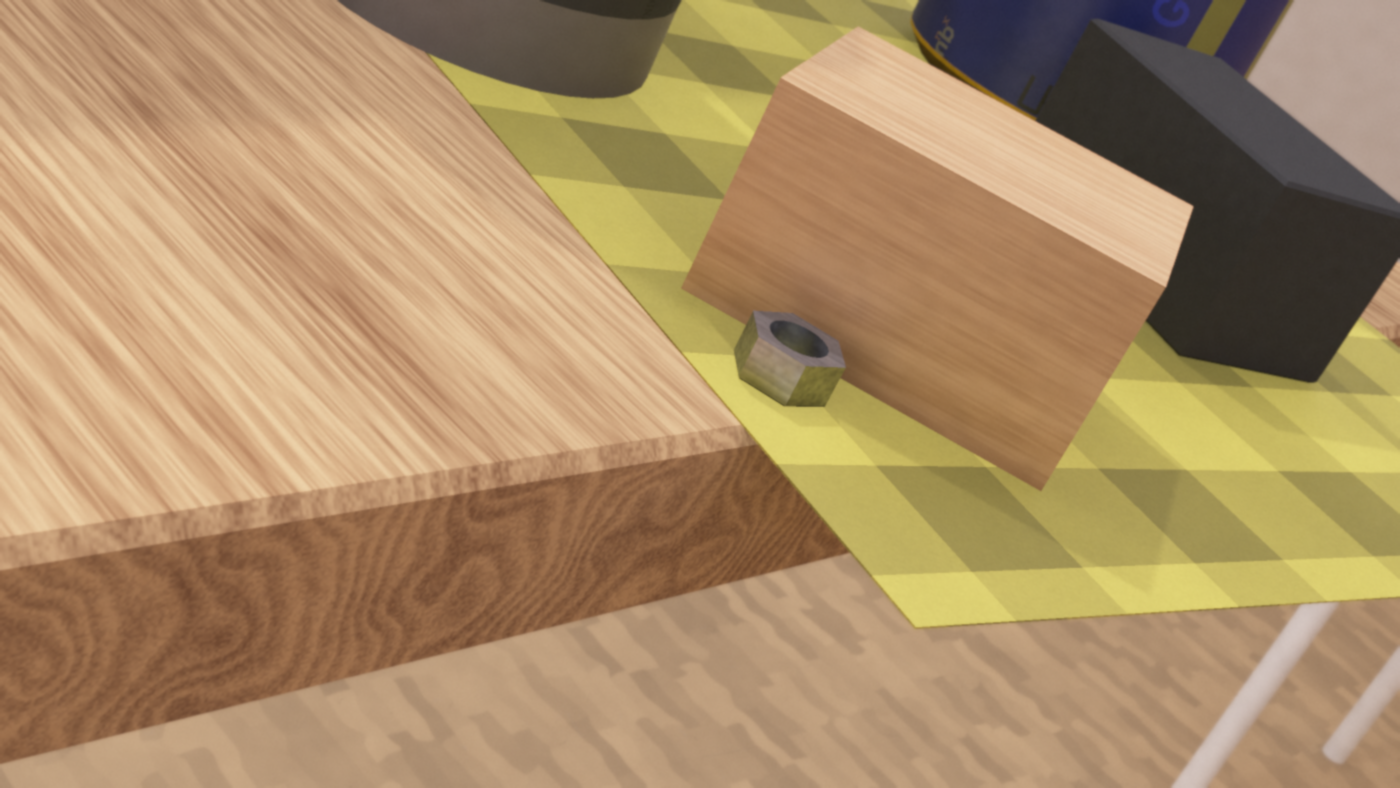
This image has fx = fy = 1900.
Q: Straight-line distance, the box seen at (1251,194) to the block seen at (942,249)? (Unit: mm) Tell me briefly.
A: Best guess: 92 millimeters.
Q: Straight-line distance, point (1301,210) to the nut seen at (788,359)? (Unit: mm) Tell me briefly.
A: Best guess: 118 millimeters.
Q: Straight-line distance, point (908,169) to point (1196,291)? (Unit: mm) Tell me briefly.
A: Best guess: 97 millimeters.
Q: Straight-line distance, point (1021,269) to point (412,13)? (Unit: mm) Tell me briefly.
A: Best guess: 111 millimeters.
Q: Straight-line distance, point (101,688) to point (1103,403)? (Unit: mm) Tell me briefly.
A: Best guess: 169 millimeters.
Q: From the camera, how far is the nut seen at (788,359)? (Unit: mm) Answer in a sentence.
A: It's 249 millimeters away.
